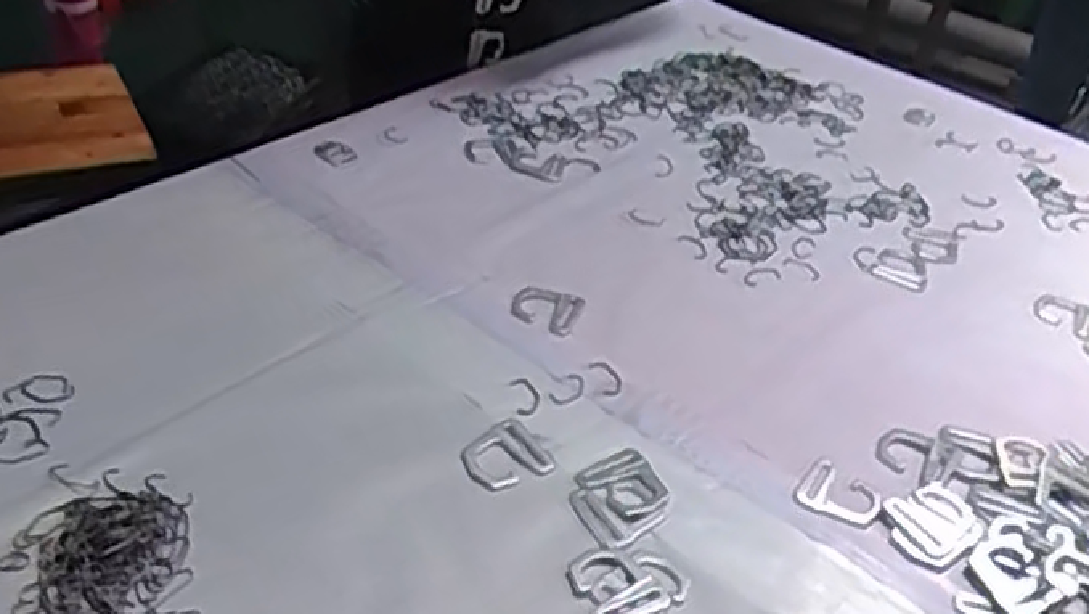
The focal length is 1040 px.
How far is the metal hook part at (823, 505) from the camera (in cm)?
67.4
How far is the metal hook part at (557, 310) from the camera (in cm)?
80.3
